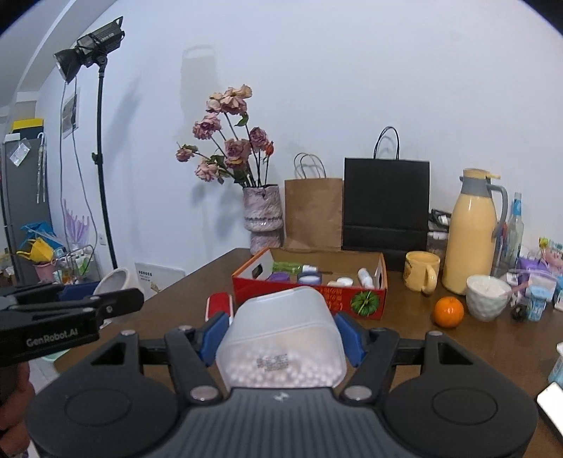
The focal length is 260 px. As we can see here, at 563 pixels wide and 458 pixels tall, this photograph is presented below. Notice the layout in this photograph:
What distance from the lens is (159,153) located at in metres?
1.09

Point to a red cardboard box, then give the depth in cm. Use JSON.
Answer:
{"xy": [352, 298], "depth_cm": 49.8}

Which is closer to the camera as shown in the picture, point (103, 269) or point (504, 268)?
point (504, 268)

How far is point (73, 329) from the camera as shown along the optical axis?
103 millimetres

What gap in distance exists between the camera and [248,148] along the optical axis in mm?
722

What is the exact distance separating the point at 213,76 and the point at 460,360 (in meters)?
1.17

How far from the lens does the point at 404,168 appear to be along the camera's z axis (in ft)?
2.11

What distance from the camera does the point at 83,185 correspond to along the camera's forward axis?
1453 millimetres

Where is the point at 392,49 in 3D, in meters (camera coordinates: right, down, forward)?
(0.361, -0.676, 0.609)

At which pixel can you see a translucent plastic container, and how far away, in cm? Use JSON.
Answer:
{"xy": [281, 338], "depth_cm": 10.6}

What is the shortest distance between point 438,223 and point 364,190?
0.24 m

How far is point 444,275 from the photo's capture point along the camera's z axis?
1.967 ft

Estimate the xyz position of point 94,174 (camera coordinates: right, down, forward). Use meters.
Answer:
(-1.258, -0.538, 1.356)

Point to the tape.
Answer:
(117, 282)

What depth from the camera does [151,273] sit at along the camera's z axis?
4.429 ft

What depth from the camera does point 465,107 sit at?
0.58m

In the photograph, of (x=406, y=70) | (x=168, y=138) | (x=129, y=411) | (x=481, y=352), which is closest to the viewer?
(x=129, y=411)

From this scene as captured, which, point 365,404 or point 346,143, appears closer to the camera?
point 365,404

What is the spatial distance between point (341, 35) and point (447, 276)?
84.7 cm

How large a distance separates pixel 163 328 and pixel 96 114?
1.63 meters
